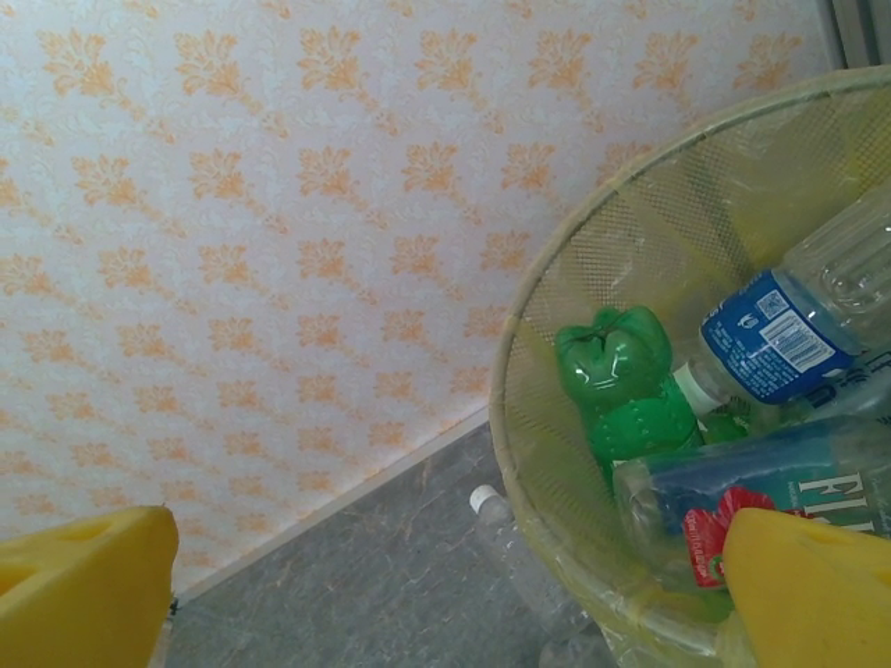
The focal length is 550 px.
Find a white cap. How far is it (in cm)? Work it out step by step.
Pixel: (698, 397)
Edge pixels: (677, 371), (710, 411)
Size in pixels = sqrt((710 - 677)**2 + (411 - 371)**2) = 52 px
Actual size ~ 2.9 cm
Depth = focal length * actual size / size in pixels = 550 * 2.9 / 52 = 30.7 cm
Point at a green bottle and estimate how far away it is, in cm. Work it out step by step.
Pixel: (617, 379)
Edge pixels: (577, 405), (670, 369)
Size in pixels = sqrt((670 - 577)**2 + (405 - 369)**2) = 100 px
Actual size ~ 5.2 cm
Depth = focal length * actual size / size in pixels = 550 * 5.2 / 100 = 28.6 cm
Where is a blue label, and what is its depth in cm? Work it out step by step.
Pixel: (769, 347)
Edge pixels: (727, 299), (812, 387)
Size in pixels = sqrt((812 - 727)**2 + (387 - 299)**2) = 122 px
Actual size ~ 6.0 cm
Depth = focal length * actual size / size in pixels = 550 * 6.0 / 122 = 27.0 cm
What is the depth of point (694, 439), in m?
0.290
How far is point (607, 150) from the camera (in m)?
0.511
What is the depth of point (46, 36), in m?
0.395
